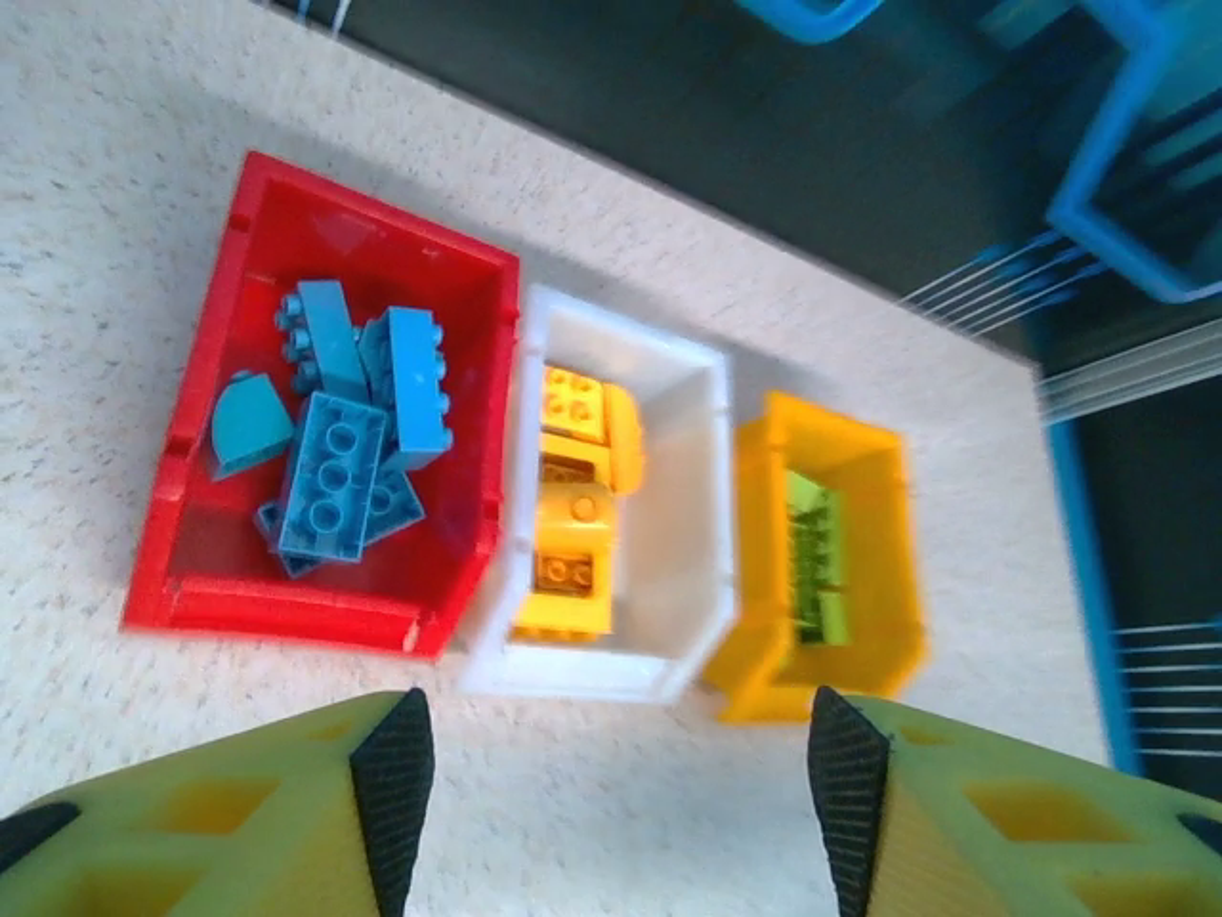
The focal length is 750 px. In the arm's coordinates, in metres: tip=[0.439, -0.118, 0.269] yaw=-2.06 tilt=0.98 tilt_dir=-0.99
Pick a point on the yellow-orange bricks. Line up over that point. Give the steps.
Yellow-orange bricks: pixel (575, 537)
Spot straight below the gripper: (250, 722)
Gap right in the picture: about 0.122 m
Gap up in the picture: about 0.083 m
Picture right, in the arm's axes = (cos(yaw), sin(yaw)) = (cos(-2.06), sin(-2.06)) = (-0.470, -0.883)
Picture up, in the arm's axes = (-sin(yaw), cos(yaw)) = (0.883, -0.470)
Move = gap right * picture right + gap up * picture up = 0.122 * (-0.470, -0.883) + 0.083 * (0.883, -0.470) = (0.016, -0.147) m
Goal = tip + move = (0.439, -0.118) + (0.016, -0.147) = (0.455, -0.265) m
Length of the move = sqrt(0.016^2 + (-0.147)^2) = 0.148 m
Lined up before the move (within 0.02 m)? 0.148 >= 0.02, so no
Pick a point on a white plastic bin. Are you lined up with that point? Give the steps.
White plastic bin: pixel (631, 673)
Spot straight below the gripper: (250, 722)
Gap right in the picture: about 0.160 m
Gap up in the picture: about 0.024 m
Picture right, in the arm's axes = (cos(yaw), sin(yaw)) = (cos(-2.06), sin(-2.06)) = (-0.470, -0.883)
Picture up, in the arm's axes = (-sin(yaw), cos(yaw)) = (0.883, -0.470)
Move = gap right * picture right + gap up * picture up = 0.160 * (-0.470, -0.883) + 0.024 * (0.883, -0.470) = (-0.054, -0.153) m
Goal = tip + move = (0.439, -0.118) + (-0.054, -0.153) = (0.385, -0.271) m
Length of the move = sqrt((-0.054)^2 + (-0.153)^2) = 0.162 m
Lined up (within 0.02 m)? 0.162 >= 0.02, so no
